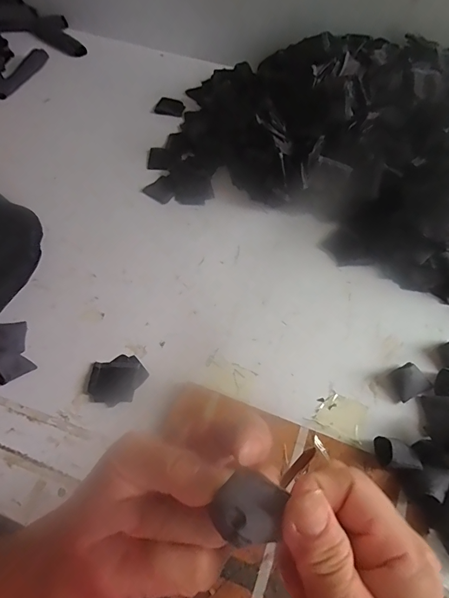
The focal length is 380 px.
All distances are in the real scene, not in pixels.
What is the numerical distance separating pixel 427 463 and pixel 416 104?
52.1cm

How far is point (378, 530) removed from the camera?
0.491ft

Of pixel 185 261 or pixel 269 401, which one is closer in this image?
pixel 269 401

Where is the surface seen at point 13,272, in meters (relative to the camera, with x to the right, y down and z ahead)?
(-0.263, -0.033, 0.475)

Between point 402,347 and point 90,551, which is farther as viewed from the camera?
point 402,347

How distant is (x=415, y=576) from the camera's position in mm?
140

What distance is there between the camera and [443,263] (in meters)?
0.505

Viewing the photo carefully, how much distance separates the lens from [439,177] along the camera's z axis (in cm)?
51.6

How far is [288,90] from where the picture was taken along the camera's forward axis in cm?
60.9

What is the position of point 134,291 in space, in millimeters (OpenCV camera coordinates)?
(-120, -11, 511)

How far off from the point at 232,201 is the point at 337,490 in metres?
0.508

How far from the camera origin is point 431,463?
37.3 centimetres

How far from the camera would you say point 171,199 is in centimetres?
60.6

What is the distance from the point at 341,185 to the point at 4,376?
514mm

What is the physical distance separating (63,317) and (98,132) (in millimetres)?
376

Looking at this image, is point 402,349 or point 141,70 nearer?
point 402,349

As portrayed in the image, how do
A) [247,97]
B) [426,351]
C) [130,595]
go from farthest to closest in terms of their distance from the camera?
[247,97], [426,351], [130,595]

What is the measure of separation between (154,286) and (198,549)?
385 millimetres

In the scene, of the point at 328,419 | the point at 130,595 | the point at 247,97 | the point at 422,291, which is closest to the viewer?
the point at 130,595

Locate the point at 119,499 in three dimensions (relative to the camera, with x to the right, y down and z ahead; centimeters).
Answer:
(-4.6, 8.9, 16.9)

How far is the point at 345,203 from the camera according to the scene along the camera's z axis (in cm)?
56.1

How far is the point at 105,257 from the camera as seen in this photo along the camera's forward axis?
0.540 meters

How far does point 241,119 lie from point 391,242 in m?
0.323
